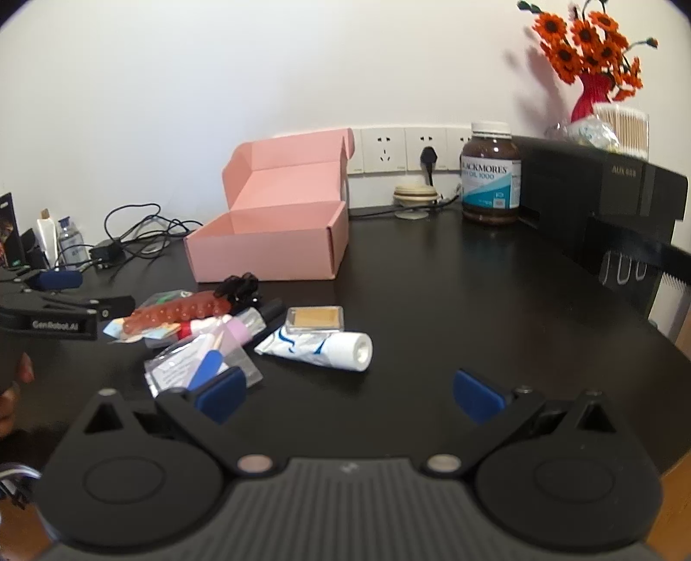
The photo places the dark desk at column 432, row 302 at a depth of 0.277 meters.
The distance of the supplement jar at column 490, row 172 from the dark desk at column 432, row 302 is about 0.267 meters.
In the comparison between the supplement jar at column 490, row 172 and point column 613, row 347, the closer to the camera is point column 613, row 347.
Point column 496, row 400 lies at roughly 0.088 meters from the camera.
